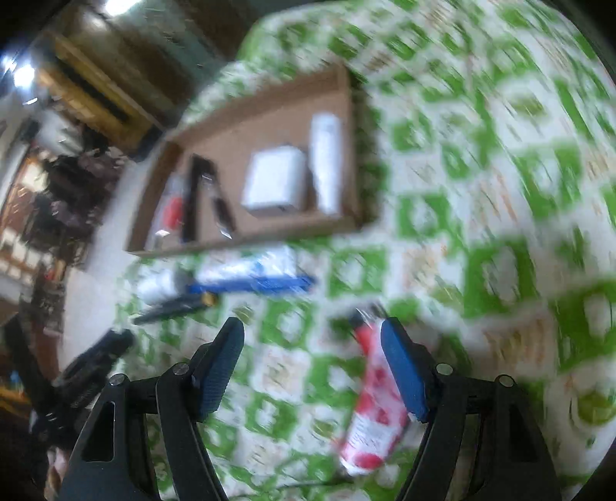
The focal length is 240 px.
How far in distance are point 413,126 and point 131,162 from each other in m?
3.25

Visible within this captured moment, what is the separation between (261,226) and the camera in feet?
0.66

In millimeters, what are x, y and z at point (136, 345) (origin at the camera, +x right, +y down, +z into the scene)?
(-212, 103, 219)

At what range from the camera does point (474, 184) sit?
127 millimetres

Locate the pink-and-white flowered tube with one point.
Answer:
(375,401)

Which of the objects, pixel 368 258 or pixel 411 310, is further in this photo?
pixel 368 258

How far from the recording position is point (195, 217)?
24.0 cm

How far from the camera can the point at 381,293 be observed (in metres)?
0.15

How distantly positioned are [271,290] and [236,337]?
0.257ft

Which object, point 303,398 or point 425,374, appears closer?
point 425,374

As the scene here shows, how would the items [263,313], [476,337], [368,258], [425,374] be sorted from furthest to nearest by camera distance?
1. [263,313]
2. [368,258]
3. [476,337]
4. [425,374]

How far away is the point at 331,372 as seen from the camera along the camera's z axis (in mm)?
144

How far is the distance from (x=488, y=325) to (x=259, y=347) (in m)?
0.16

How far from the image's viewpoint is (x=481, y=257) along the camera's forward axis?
11.7 centimetres

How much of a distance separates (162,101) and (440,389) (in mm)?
2448

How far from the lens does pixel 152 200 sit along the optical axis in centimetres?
27.9

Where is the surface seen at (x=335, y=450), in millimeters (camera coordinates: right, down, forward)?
(17, 125, 119)

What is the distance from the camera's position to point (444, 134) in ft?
0.47
